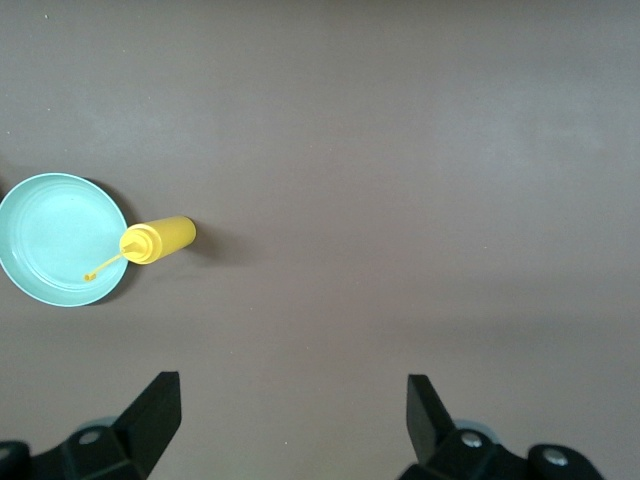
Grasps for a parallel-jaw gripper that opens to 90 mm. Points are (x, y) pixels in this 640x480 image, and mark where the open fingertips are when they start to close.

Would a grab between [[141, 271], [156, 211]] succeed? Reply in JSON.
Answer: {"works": true}

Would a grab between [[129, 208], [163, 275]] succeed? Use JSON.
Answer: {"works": true}

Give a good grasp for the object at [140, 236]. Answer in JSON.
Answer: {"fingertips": [[138, 215], [159, 267]]}

